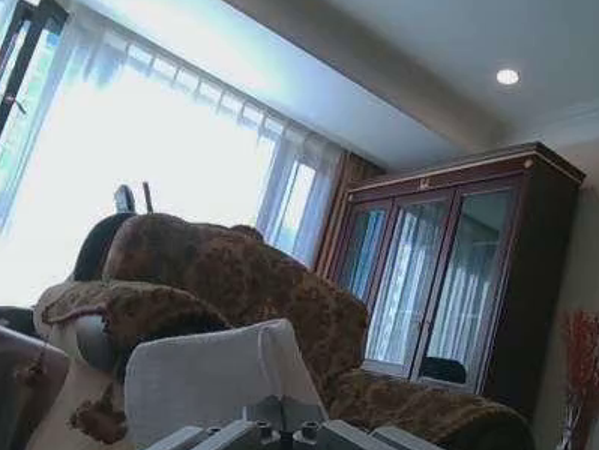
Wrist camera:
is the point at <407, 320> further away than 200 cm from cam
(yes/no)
Yes.
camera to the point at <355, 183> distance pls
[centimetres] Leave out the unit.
445.3
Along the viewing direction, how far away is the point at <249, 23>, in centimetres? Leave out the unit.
313.1
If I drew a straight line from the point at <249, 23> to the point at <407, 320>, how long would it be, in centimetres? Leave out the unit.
183.3
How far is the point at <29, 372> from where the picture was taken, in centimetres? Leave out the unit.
136.4
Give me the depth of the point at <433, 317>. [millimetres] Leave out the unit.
3209
